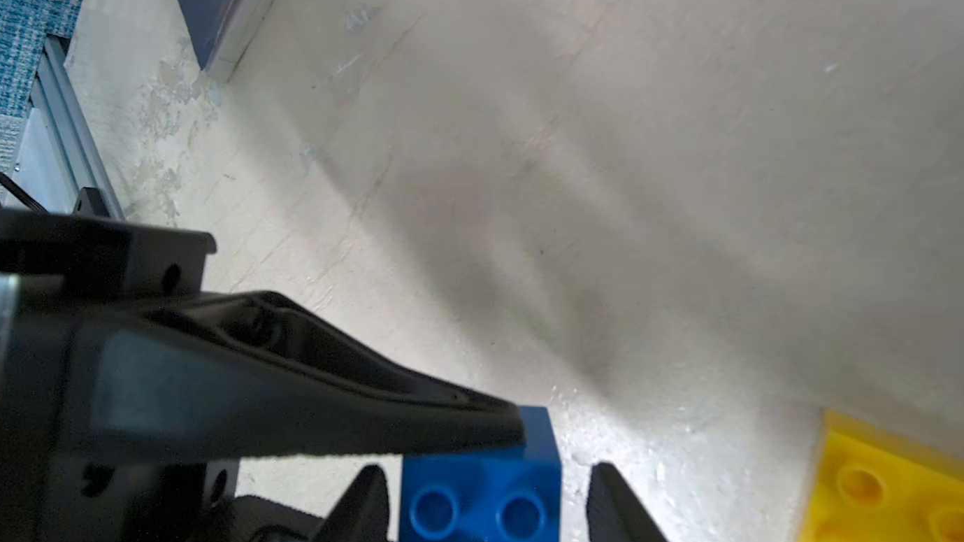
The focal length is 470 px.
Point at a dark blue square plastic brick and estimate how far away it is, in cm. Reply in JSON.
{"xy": [477, 540], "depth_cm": 9.2}
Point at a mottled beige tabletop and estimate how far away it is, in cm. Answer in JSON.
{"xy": [695, 140], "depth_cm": 14.6}
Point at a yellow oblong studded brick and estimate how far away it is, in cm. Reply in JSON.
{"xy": [891, 540], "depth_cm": 10.5}
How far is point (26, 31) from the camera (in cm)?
49.8
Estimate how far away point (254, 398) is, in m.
0.084
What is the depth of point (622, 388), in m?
0.156
